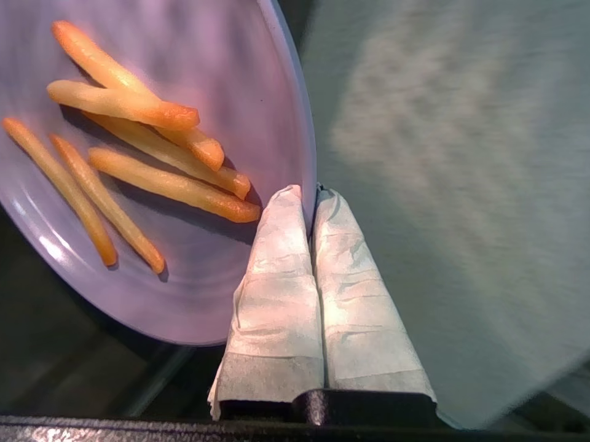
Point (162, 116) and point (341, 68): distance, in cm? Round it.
12
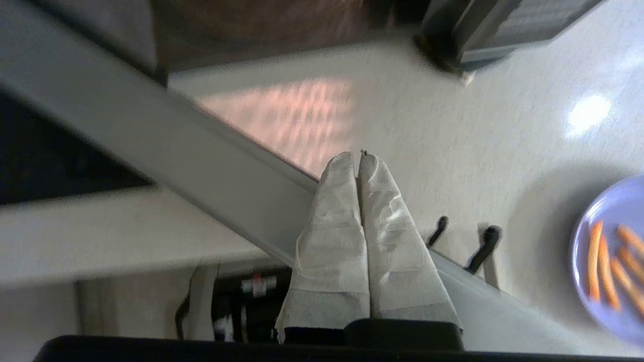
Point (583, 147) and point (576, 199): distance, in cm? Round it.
6
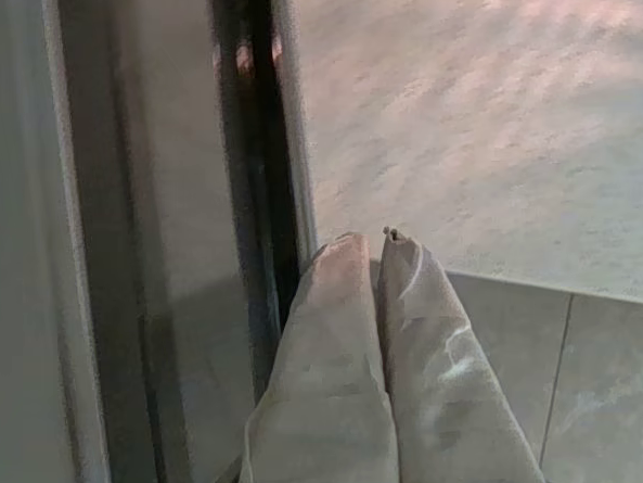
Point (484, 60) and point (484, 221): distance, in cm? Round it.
8
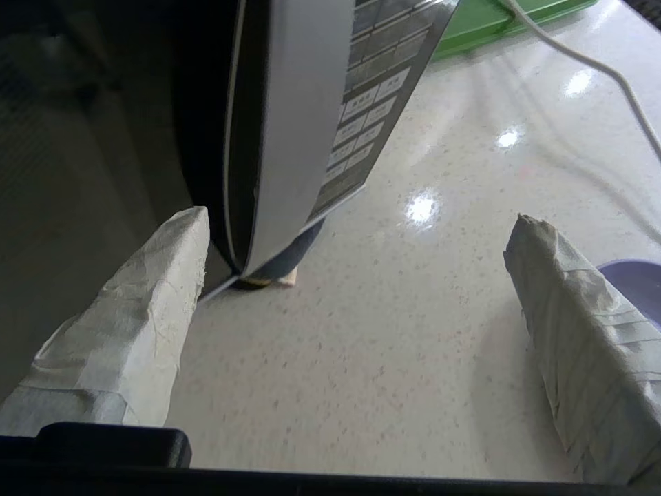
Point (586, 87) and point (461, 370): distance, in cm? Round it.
35
